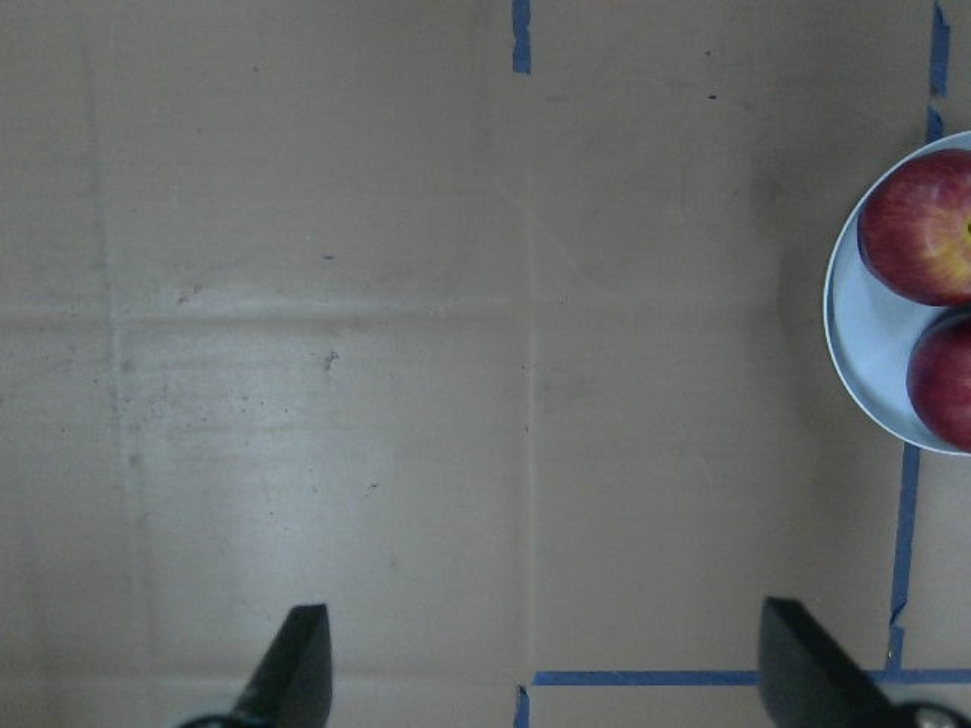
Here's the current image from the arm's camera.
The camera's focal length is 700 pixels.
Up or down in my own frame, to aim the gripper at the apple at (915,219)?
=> up
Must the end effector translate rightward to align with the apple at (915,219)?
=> yes
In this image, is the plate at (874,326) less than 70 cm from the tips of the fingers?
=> yes
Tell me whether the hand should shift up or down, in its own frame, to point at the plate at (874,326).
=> up
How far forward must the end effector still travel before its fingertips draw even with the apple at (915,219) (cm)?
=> around 19.5 cm
